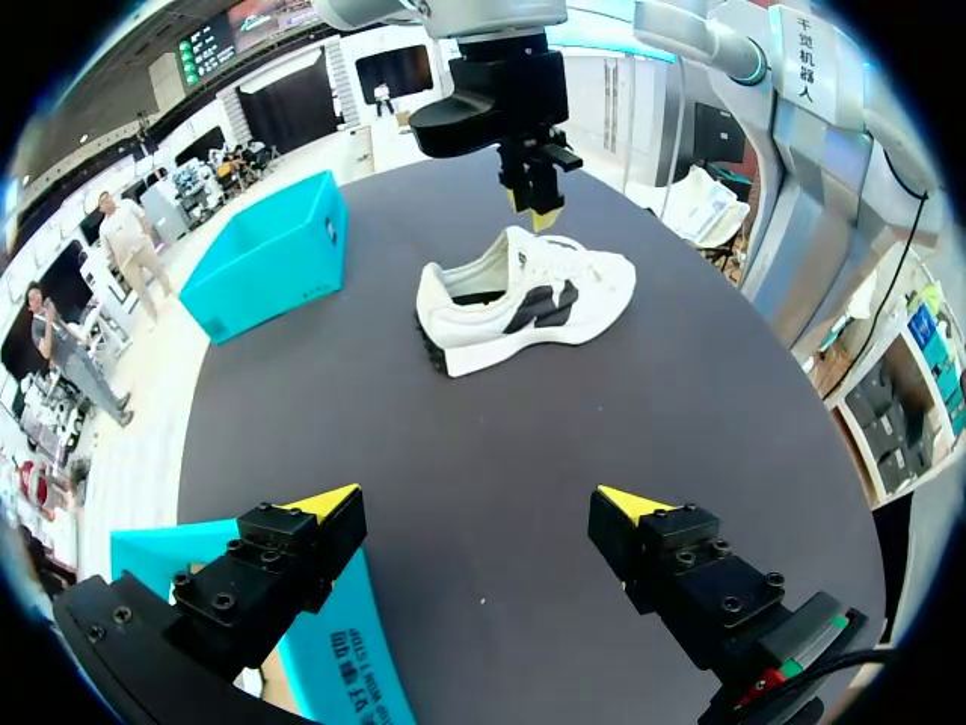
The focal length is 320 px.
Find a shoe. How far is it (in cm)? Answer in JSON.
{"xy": [521, 295], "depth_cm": 31.0}
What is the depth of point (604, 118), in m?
2.69
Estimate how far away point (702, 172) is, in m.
1.08
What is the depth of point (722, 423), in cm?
29.0
